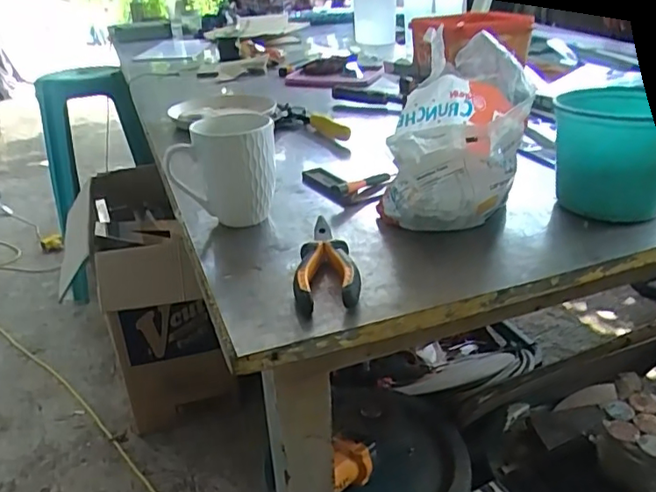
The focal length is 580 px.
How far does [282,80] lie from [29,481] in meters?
1.04

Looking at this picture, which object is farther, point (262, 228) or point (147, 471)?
point (147, 471)

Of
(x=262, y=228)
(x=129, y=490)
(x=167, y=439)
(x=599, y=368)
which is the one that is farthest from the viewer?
(x=167, y=439)

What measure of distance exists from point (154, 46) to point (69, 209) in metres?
0.64

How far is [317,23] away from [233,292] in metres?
1.77

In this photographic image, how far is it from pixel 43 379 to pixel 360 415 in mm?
1113

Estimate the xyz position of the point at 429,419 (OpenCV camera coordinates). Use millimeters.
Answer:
(160, 275, 916)

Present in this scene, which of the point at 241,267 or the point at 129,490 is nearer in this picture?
the point at 241,267

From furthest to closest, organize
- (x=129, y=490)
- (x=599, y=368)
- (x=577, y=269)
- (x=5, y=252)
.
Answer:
1. (x=5, y=252)
2. (x=129, y=490)
3. (x=599, y=368)
4. (x=577, y=269)

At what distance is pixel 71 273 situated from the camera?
1.23 m

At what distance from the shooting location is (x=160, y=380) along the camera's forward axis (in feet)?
4.41

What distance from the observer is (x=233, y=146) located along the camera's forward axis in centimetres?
56.7

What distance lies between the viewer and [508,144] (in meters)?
0.53

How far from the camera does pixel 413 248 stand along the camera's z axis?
1.797 feet

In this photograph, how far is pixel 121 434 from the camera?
1.38m

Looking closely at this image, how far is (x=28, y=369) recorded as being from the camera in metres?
1.61

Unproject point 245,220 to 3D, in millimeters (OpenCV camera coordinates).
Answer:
(-87, -27, 607)

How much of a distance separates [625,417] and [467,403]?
415 mm

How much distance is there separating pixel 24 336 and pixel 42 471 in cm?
57.3

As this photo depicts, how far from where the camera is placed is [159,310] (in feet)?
3.97

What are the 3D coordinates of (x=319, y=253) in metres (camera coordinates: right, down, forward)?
(-0.007, 0.007, 0.513)

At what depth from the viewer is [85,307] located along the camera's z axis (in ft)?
5.96

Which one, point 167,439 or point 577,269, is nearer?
point 577,269
